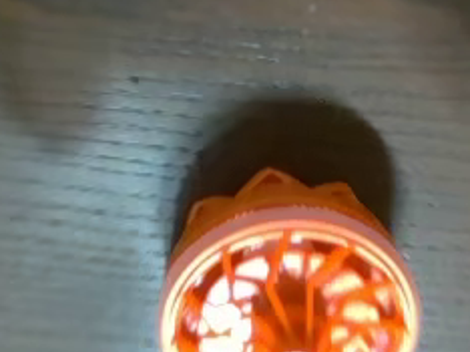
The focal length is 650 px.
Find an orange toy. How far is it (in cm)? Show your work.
Pixel: (290, 312)
Edges: (168, 276), (418, 327)
Span in the image = √((418 − 168)² + (327 − 276)²) = 255 px
Physical span ≈ 4.8 cm
Depth = focal length × physical span ÷ span in the image = 650 × 4.8 ÷ 255 = 12.2 cm
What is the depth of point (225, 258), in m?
0.119
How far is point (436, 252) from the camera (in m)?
0.143
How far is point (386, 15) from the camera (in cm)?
12.1
